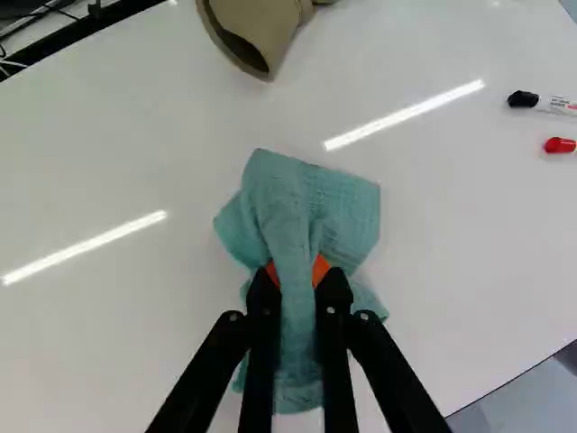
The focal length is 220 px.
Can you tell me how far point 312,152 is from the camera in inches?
9.89

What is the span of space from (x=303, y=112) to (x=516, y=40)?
30.0cm

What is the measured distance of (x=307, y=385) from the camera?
113mm

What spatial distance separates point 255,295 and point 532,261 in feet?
1.006

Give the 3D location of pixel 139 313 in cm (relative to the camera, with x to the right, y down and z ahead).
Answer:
(-17.1, 9.6, 23.0)

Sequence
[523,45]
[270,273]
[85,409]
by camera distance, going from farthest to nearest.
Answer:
[523,45], [85,409], [270,273]

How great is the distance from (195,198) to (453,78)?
13.56 inches

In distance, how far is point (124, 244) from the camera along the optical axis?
0.240 metres

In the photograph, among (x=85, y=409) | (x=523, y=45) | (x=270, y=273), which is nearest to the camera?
(x=270, y=273)

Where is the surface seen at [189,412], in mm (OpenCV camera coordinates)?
(-41, 72, 81)

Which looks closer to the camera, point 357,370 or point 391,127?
point 357,370

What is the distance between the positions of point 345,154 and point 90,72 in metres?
0.344

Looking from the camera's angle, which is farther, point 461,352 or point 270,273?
point 461,352

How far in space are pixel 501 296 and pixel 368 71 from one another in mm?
300

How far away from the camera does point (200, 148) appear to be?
9.98 inches

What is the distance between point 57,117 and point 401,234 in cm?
44.3

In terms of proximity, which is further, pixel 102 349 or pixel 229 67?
pixel 229 67

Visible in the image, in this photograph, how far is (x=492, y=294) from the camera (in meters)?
0.229

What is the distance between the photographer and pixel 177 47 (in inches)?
10.64

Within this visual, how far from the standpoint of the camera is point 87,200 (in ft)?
0.808

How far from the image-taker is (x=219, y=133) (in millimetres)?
256

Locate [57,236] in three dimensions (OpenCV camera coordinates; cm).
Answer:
(-27.7, 1.4, 24.1)

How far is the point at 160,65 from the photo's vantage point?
0.267 metres
